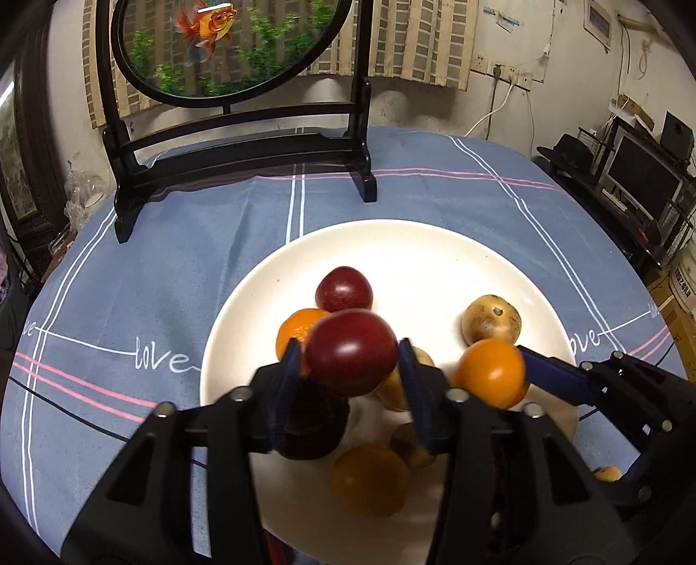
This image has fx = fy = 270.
In terms of depth, which comes first from the camera: the blue tablecloth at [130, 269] or the red plum? The red plum
the dark red apple how wide 4 centimetres
The white plate or the dark red apple, which one's closer? The dark red apple
How far does the red plum at [343, 289] sit from the blue tablecloth? 24 centimetres
